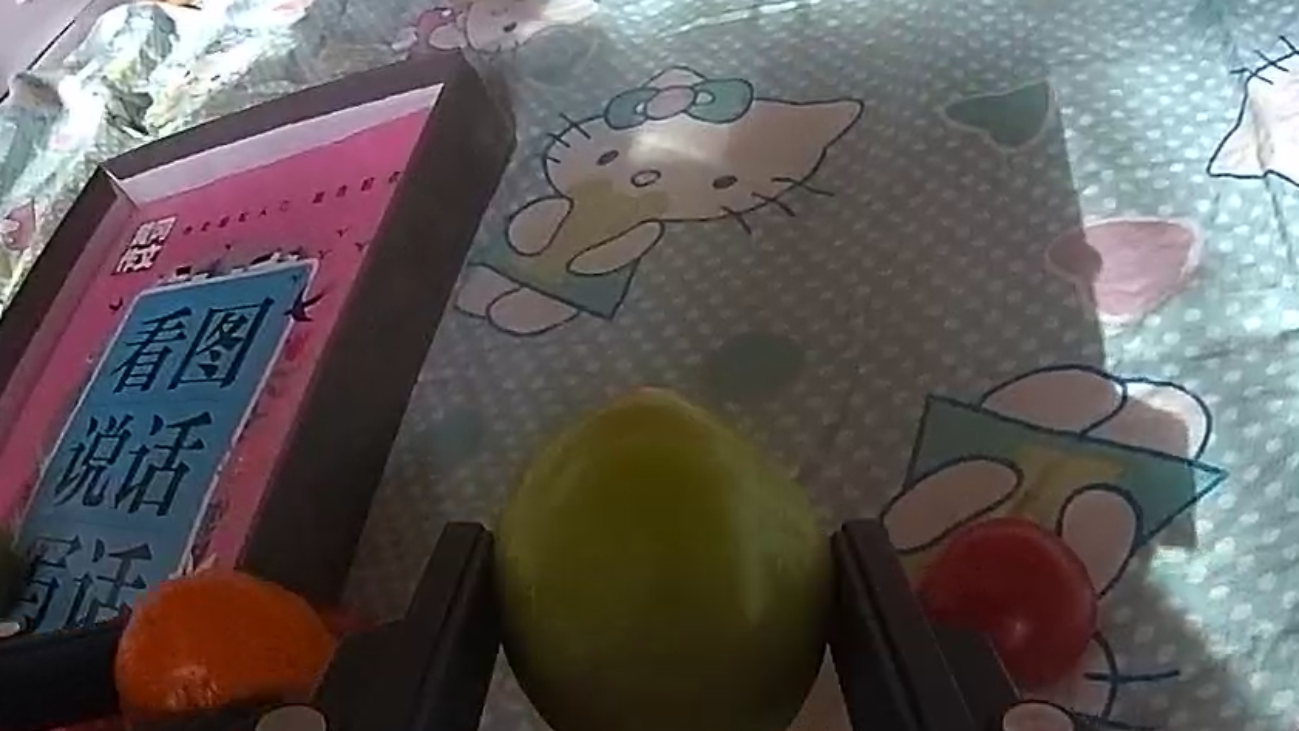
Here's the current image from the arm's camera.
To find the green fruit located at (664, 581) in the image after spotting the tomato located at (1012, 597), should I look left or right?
left

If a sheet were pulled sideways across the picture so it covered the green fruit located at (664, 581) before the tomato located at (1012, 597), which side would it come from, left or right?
left

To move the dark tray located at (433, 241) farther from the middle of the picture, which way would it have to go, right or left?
left

